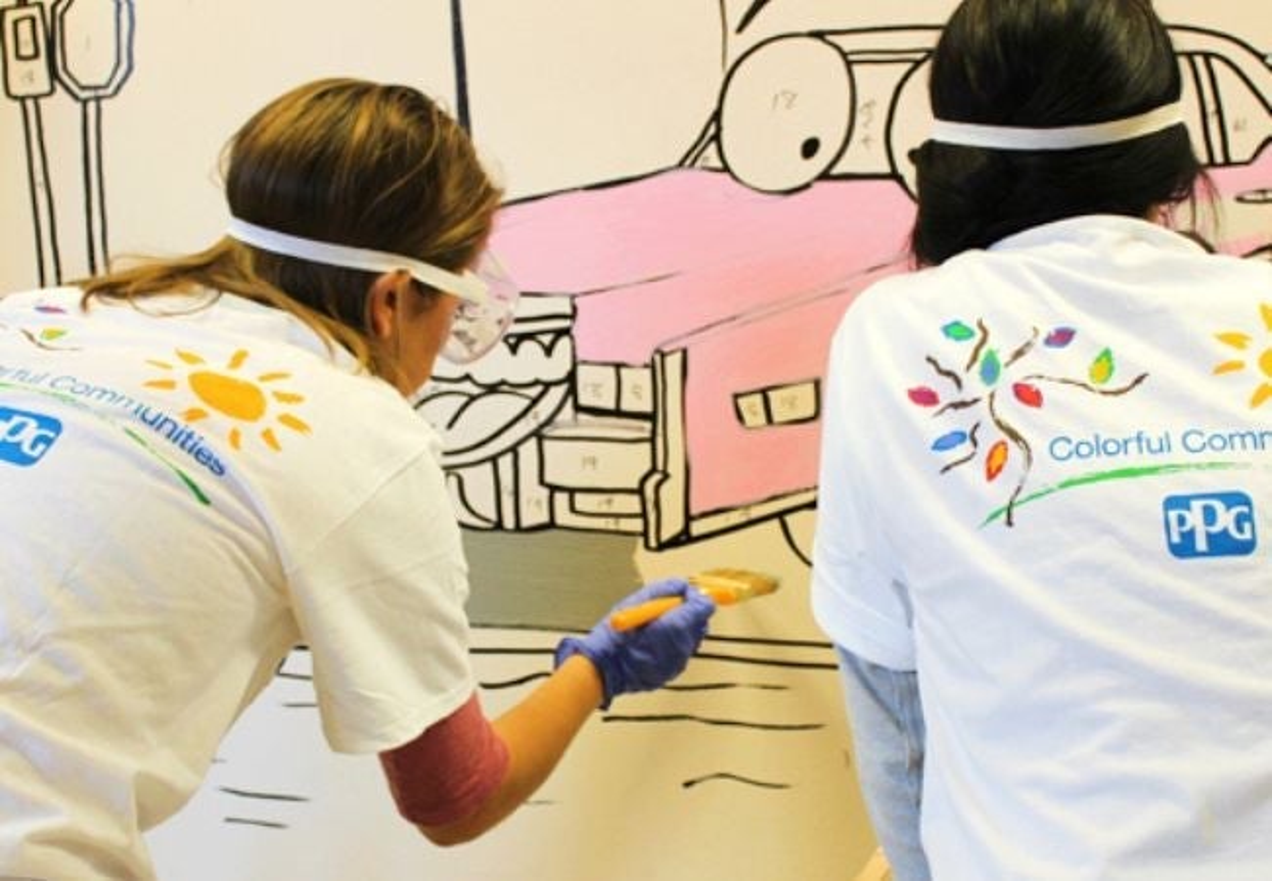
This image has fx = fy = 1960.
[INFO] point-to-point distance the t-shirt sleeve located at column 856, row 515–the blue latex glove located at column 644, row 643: 35 centimetres
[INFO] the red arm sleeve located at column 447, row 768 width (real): 8 centimetres
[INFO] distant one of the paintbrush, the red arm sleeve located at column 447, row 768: the paintbrush
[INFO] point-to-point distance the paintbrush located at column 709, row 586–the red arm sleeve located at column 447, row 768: 36 centimetres
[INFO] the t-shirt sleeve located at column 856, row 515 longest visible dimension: 22 centimetres
